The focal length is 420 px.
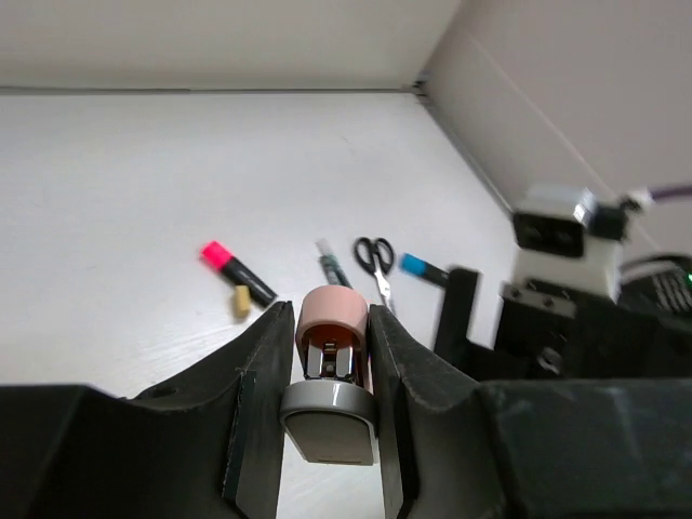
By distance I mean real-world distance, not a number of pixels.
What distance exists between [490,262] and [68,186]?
2.055ft

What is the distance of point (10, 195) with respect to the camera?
461mm

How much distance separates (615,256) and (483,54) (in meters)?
0.768

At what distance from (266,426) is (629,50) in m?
0.825

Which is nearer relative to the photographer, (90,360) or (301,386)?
(301,386)

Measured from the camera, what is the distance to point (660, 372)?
0.682 feet

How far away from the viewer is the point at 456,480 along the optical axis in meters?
0.040

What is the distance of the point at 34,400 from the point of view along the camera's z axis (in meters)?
0.033

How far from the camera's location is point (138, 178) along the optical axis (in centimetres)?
53.8

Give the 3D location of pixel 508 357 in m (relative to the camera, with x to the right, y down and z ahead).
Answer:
(0.102, 0.058, 0.269)

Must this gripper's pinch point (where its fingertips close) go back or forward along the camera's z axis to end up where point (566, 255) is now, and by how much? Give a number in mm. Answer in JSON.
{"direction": "forward", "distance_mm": 99}

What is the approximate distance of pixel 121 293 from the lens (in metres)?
0.454

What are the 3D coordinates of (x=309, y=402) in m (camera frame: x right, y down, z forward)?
(-0.010, 0.034, 0.106)

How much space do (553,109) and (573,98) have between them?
0.040 m

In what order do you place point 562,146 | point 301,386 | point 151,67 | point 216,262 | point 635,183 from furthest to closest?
point 562,146 > point 635,183 > point 151,67 > point 216,262 > point 301,386

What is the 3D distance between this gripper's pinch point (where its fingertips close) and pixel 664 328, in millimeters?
174

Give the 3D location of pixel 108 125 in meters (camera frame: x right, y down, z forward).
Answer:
(-0.323, -0.188, 0.563)

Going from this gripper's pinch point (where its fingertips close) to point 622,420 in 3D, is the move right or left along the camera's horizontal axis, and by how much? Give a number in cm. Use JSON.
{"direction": "right", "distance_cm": 2.7}

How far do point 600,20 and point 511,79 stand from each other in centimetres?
17.2

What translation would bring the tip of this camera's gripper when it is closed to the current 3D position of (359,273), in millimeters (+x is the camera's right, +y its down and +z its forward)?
(21, -6, 452)

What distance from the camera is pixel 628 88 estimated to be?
2.212ft

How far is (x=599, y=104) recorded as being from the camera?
71.2cm

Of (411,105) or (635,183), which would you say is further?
(411,105)

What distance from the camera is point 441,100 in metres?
0.968

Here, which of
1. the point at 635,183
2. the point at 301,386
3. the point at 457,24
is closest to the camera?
the point at 301,386

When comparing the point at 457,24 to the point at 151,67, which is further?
the point at 457,24

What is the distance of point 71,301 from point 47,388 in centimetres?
47.4
